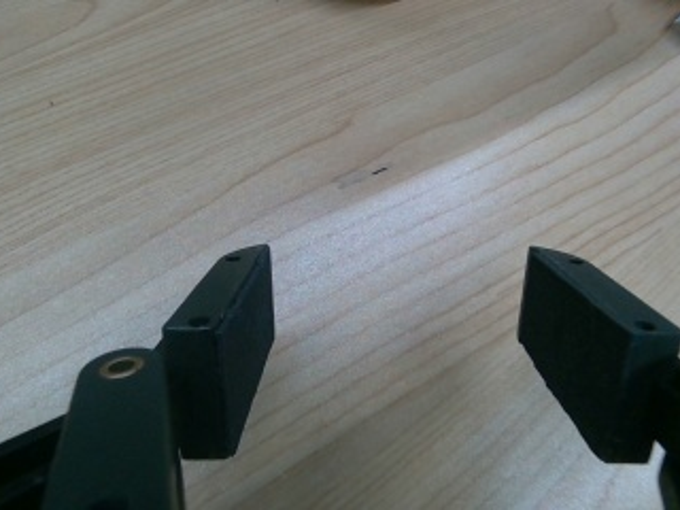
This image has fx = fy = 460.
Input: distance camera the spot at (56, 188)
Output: 13.2 centimetres
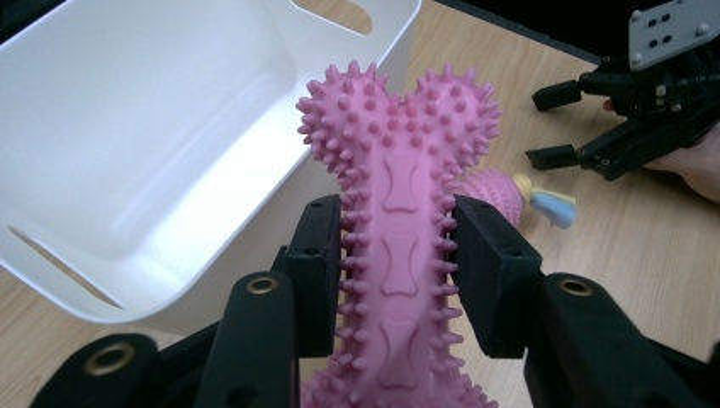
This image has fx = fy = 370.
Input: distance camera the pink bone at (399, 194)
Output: 8.3 centimetres
